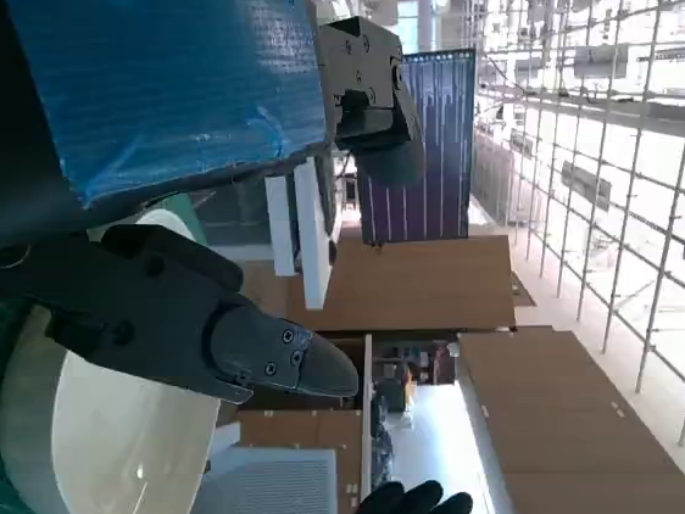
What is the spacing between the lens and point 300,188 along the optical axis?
136.1 centimetres

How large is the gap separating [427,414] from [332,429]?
2.643 ft

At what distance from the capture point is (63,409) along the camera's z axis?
313 mm

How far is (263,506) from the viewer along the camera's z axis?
103.1 cm

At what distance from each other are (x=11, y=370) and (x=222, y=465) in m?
0.906

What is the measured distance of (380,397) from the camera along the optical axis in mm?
3367

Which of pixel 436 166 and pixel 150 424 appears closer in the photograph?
pixel 150 424

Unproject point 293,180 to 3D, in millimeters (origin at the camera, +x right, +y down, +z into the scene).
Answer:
(-141, -218, 1370)

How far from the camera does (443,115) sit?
149.4 centimetres

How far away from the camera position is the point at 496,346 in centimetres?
323.4

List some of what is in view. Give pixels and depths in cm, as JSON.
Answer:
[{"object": "plate", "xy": [88, 456], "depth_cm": 33.6}]

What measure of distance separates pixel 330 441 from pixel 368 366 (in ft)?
2.777

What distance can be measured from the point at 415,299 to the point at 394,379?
2.245 ft

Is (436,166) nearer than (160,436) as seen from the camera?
No

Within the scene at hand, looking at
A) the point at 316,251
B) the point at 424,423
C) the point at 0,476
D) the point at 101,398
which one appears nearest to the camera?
the point at 0,476

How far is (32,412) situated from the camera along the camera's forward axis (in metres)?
0.243

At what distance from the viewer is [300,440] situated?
268.7 cm

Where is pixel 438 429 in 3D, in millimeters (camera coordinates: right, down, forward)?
(627, 1131, 3117)
